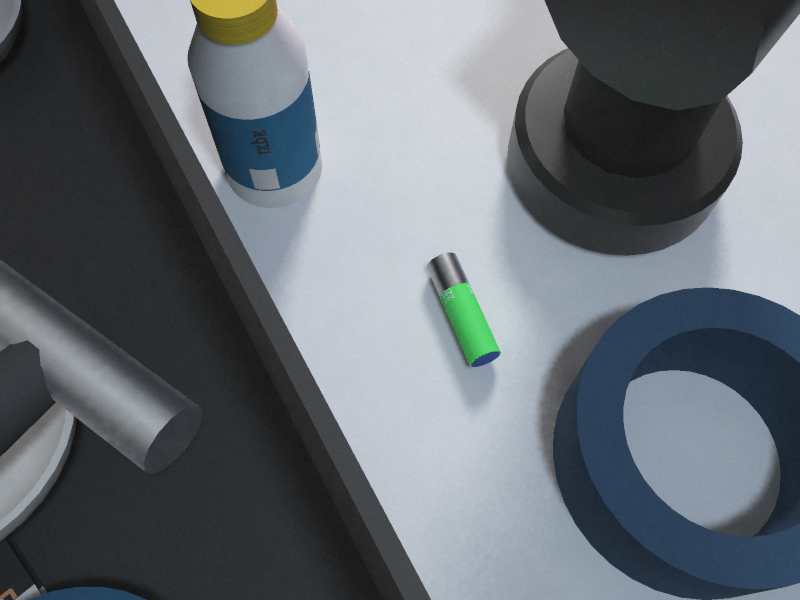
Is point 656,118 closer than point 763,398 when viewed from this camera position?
Yes

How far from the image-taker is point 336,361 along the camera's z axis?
34.9cm

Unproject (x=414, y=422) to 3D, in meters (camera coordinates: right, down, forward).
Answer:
(0.006, 0.051, 0.338)

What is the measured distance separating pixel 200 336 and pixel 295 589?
11.3cm

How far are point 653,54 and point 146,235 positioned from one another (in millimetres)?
230

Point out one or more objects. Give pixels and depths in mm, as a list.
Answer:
- bottle (256,99): 308 mm

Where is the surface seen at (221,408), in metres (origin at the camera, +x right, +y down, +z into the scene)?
(-0.074, 0.045, 0.337)

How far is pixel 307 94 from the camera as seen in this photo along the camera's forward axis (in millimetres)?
331

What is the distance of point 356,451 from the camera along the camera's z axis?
13.10 inches

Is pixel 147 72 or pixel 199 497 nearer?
pixel 147 72

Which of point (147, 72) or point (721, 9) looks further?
point (721, 9)

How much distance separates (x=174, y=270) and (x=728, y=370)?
0.793 feet

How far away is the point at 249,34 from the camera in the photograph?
0.289 metres

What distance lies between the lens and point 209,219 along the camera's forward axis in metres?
0.182

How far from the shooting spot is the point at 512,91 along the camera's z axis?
40.8 cm

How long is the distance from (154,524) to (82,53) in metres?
0.243

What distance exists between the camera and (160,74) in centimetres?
41.2

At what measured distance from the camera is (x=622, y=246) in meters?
0.359
